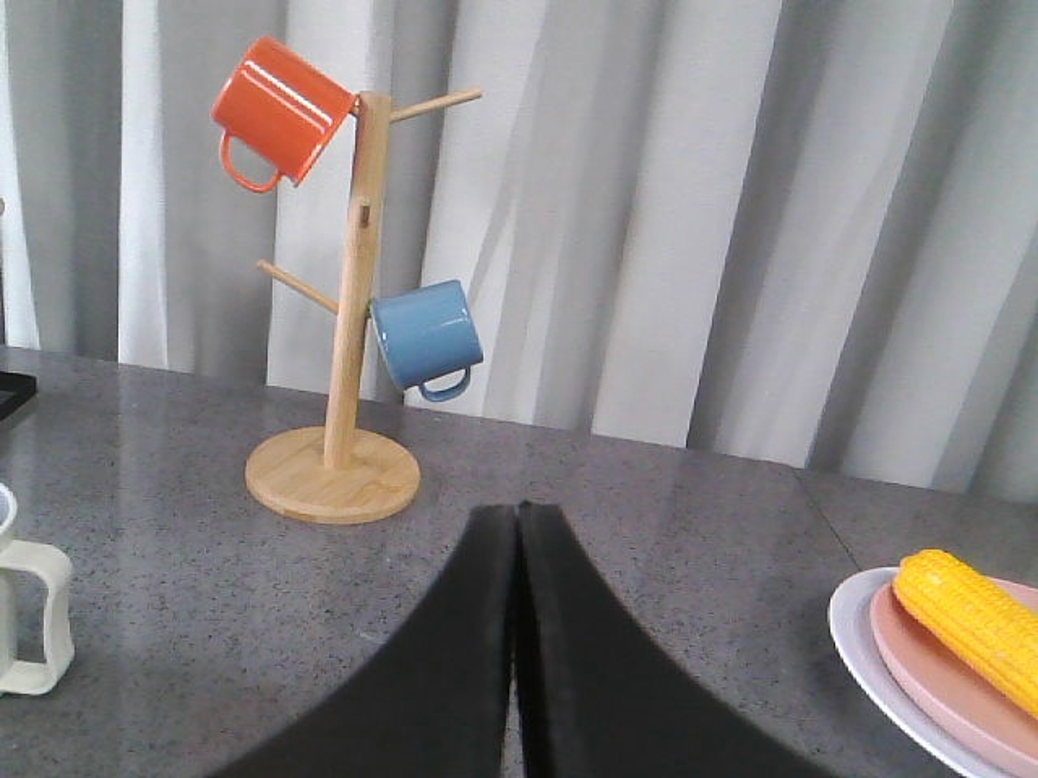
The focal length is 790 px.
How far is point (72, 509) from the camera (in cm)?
53.0
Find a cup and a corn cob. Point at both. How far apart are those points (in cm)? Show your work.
Cup: pixel (276, 104), depth: about 48.4 cm
Corn cob: pixel (967, 611), depth: about 48.1 cm
Difference in the image plane: about 51.6 cm
Depth difference = 48.4 - 48.1 = 0.3 cm
Straight-line distance = sqrt(difference in the image plane^2 + depth difference^2) = sqrt(51.6^2 + 0.3^2) = 51.6 cm
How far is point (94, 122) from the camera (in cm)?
69.6
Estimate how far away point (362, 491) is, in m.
0.588
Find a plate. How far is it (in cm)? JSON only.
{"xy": [852, 598], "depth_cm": 52.7}
